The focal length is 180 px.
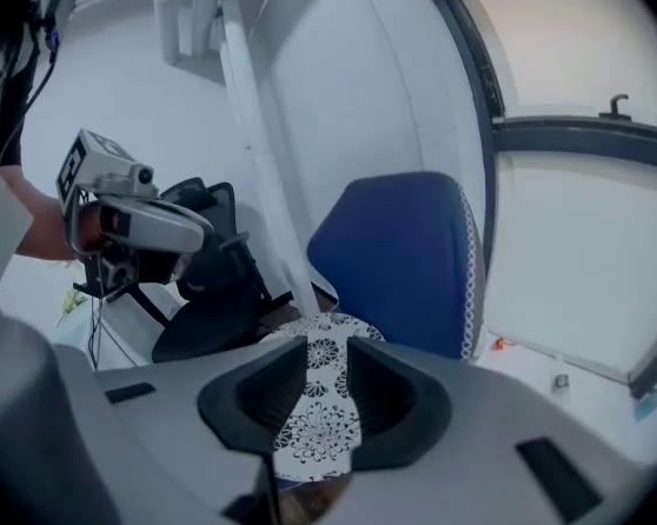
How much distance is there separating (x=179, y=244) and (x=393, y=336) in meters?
0.382

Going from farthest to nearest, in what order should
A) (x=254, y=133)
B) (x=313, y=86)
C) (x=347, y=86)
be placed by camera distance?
(x=254, y=133), (x=313, y=86), (x=347, y=86)

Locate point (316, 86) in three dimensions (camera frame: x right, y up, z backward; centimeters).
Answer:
(-4.1, 66.0, -49.4)

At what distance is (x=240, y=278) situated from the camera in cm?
92.4

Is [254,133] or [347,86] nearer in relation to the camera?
[347,86]

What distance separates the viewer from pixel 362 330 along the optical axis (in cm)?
43.6

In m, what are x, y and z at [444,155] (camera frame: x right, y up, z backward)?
(0.258, 0.230, -0.315)

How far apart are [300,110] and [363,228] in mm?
685

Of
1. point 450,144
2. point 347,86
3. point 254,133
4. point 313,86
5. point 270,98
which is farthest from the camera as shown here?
point 270,98

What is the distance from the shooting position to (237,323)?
0.615 m

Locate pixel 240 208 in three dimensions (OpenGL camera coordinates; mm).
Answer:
(-595, 360, -1098)

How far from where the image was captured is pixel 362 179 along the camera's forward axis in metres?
0.376

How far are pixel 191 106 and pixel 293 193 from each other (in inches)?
36.34

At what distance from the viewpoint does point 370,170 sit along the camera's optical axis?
51.9 centimetres

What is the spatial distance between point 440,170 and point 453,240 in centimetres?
24.9

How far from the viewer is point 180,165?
804mm

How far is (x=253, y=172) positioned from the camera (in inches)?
30.11

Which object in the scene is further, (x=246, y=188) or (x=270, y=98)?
(x=246, y=188)

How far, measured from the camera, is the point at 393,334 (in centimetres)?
34.7

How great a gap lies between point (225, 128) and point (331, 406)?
4.803 ft

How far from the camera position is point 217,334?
579 mm

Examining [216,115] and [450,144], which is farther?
[216,115]

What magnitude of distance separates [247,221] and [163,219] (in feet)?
3.830
